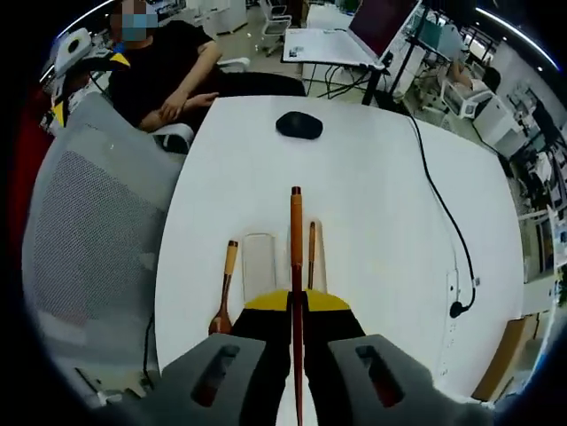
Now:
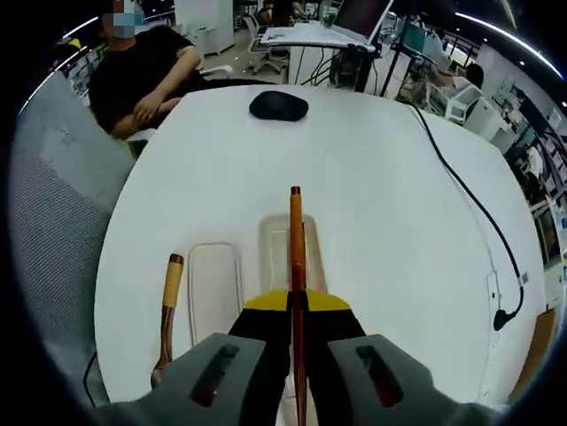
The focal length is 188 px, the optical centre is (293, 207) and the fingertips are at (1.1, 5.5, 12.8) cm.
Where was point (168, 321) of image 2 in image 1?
[227, 285]
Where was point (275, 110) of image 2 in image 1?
[296, 129]
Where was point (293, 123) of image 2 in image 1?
[311, 141]
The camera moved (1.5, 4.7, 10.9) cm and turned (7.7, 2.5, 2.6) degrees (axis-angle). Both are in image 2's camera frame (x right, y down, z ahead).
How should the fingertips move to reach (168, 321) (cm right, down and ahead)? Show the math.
In image 1: (227, 285)
Lens distortion: too large to triangulate
Estimated depth ~ 12.3 cm
Right of the camera ~ -11.8 cm
Down from the camera ~ 10.8 cm
From the fingertips = (right, down, depth) - fingertips = (-11.8, 10.8, 12.3) - (1.1, 5.5, 12.8) = (-12.9, 5.3, -0.5) cm
Between the fingers? no
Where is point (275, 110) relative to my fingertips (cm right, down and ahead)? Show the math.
In image 1: (296, 129)
Lens distortion: too large to triangulate
Estimated depth ~ 27.2 cm
Right of the camera ~ -2.9 cm
Down from the camera ~ -15.5 cm
From the fingertips = (right, down, depth) - fingertips = (-2.9, -15.5, 27.2) - (1.1, 5.5, 12.8) = (-4.0, -21.0, 14.4) cm
Between the fingers? no
